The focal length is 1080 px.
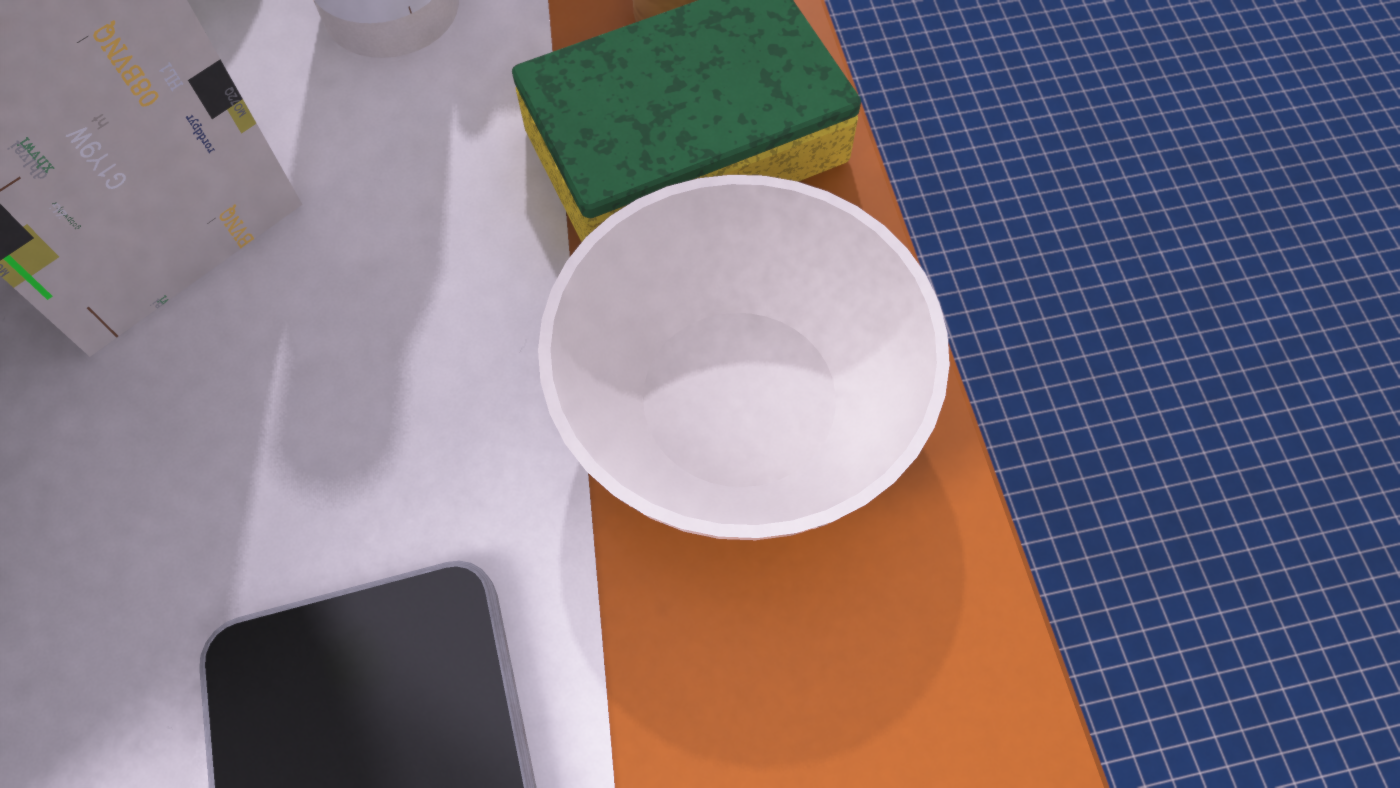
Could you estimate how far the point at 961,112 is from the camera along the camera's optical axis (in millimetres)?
1283

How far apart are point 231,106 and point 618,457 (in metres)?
0.134

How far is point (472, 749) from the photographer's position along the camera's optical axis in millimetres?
246

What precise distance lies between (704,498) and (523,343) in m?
0.070

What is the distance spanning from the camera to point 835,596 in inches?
10.62

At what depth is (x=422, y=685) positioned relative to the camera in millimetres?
252

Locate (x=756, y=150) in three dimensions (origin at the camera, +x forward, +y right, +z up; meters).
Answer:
(0.298, 0.016, 0.067)

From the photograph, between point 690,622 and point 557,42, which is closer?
point 690,622

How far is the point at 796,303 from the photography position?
29.7 centimetres

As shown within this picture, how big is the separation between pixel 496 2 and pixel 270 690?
22.6 centimetres

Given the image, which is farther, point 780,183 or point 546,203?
point 546,203

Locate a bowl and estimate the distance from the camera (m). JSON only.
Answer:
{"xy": [743, 356], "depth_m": 0.295}

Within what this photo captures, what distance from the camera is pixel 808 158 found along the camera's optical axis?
1.029 feet

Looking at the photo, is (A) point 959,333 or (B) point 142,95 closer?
(B) point 142,95

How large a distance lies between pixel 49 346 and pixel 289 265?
68mm

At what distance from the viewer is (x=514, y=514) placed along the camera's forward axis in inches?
10.98

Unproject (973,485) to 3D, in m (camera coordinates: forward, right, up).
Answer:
(0.283, 0.072, -0.024)

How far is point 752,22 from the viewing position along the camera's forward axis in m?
0.315
